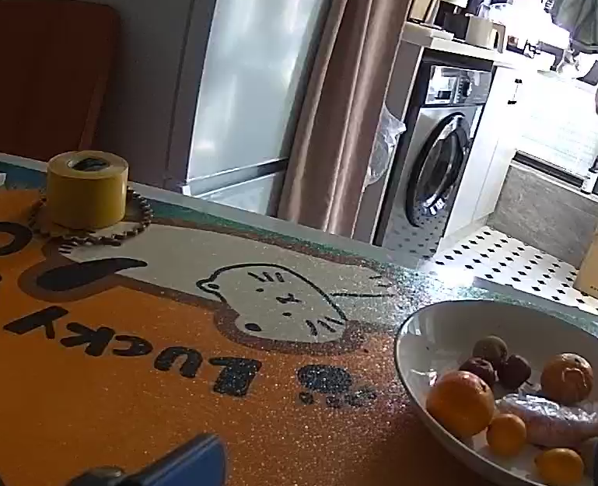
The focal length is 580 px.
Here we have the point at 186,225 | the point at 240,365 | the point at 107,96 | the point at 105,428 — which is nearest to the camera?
the point at 105,428

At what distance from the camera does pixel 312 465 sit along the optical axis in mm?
302

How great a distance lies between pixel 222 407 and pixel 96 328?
113 millimetres

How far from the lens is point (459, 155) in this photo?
206.7 centimetres

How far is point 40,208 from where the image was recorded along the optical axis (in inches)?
20.73

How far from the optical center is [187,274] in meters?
0.47

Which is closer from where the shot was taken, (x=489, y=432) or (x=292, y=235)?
(x=489, y=432)

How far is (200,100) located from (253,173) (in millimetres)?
256

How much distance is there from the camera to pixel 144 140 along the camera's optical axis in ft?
3.49

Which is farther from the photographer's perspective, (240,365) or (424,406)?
(240,365)

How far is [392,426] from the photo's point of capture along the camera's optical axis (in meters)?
0.34

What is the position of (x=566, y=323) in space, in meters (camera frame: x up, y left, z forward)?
(-0.062, -0.209, 0.417)

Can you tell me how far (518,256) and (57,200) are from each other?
243.9cm

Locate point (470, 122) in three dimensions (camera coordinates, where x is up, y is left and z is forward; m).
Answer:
(0.462, -0.630, 2.074)

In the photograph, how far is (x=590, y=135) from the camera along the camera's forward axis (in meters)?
2.57

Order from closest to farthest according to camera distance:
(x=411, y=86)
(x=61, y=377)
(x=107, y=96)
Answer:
(x=61, y=377), (x=107, y=96), (x=411, y=86)

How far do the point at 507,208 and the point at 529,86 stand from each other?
64.1cm

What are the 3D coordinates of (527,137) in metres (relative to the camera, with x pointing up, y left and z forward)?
(0.555, -1.133, 2.729)

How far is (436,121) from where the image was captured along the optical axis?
1.81 m

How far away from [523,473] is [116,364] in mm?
259

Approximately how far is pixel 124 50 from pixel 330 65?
0.45m

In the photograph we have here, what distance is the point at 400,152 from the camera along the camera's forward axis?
1.73 metres

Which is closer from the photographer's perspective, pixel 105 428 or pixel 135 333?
pixel 105 428
